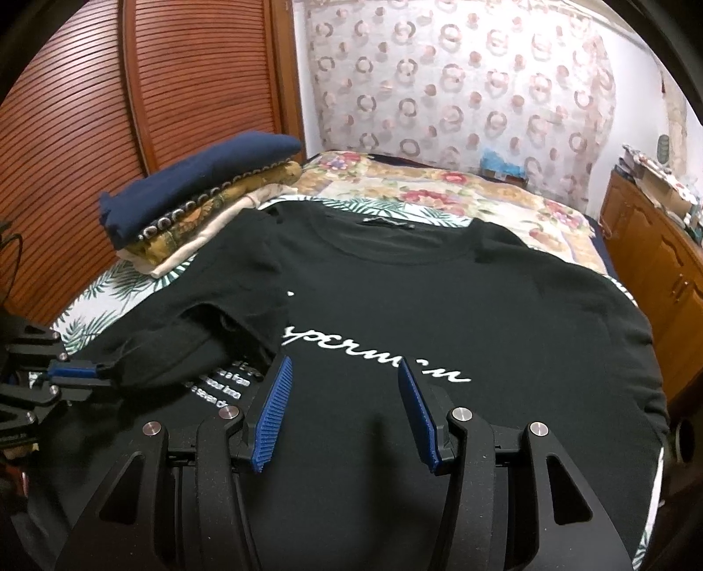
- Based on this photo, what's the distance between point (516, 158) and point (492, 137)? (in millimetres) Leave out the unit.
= 221
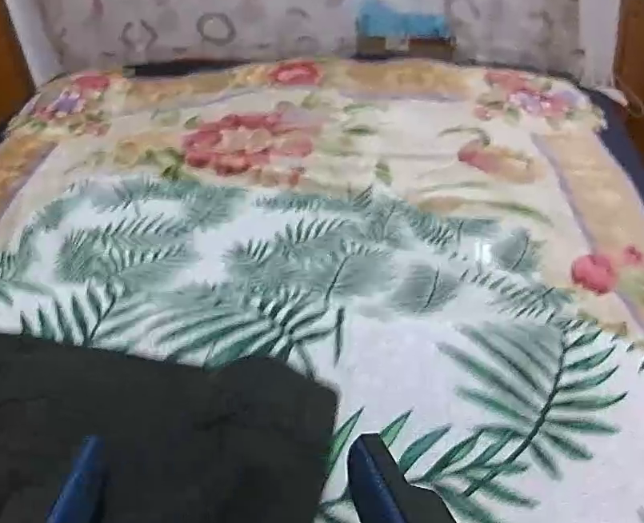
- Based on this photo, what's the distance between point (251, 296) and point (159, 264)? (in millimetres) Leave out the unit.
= 286
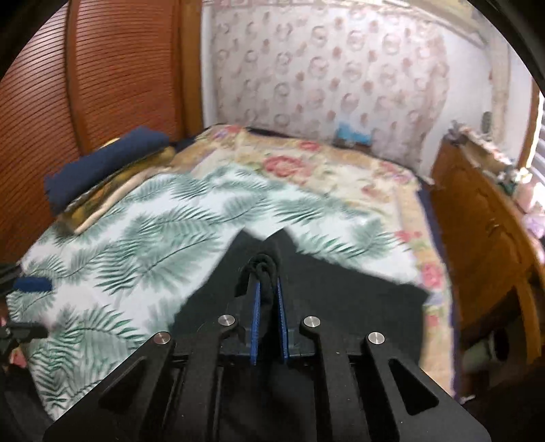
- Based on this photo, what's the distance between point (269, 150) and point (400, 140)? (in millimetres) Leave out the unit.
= 1281
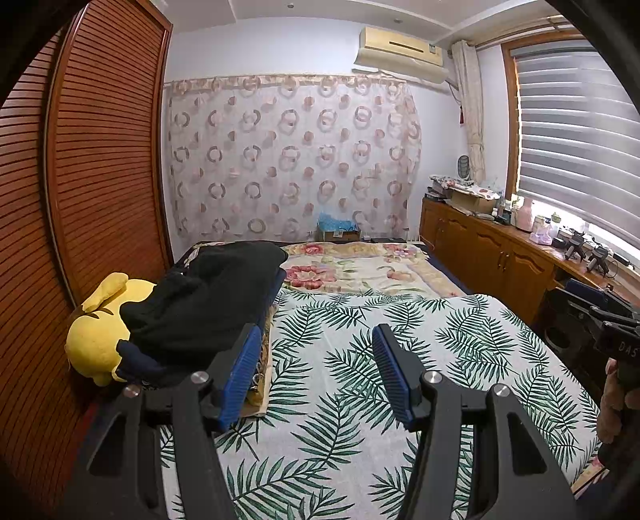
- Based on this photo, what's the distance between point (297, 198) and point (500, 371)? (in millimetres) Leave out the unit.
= 1961
